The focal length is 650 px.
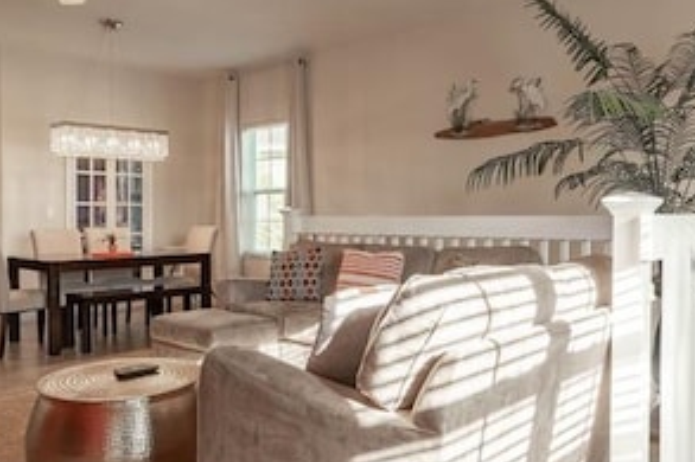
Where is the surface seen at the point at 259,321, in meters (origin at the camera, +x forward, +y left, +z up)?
(4.13, 0.57, -0.58)

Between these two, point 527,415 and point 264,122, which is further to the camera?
point 264,122

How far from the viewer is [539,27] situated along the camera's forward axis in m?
4.86

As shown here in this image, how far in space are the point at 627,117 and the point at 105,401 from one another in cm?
289

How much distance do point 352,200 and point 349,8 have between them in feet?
5.99

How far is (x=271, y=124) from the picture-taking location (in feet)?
23.4

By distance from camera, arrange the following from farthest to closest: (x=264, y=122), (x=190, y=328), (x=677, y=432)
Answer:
1. (x=264, y=122)
2. (x=190, y=328)
3. (x=677, y=432)

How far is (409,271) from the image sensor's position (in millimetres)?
4422

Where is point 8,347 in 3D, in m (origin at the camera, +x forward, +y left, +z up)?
(5.25, 2.79, -0.96)

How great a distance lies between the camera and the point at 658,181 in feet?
11.4

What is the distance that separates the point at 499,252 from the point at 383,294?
2171 millimetres

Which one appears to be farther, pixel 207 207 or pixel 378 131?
pixel 207 207

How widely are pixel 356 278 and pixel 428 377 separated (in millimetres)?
2744

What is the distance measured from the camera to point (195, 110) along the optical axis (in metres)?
7.94

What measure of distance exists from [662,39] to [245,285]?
332 centimetres

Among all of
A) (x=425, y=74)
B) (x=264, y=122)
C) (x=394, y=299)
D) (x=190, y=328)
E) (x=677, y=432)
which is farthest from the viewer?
(x=264, y=122)

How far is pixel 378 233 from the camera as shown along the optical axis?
4887mm

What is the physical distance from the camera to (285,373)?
188cm

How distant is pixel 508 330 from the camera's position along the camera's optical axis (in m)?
1.88

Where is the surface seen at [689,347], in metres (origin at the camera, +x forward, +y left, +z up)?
(2.23, -1.15, -0.39)

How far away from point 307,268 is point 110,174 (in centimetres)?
354

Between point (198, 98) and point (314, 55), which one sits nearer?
point (314, 55)

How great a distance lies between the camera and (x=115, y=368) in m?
2.81
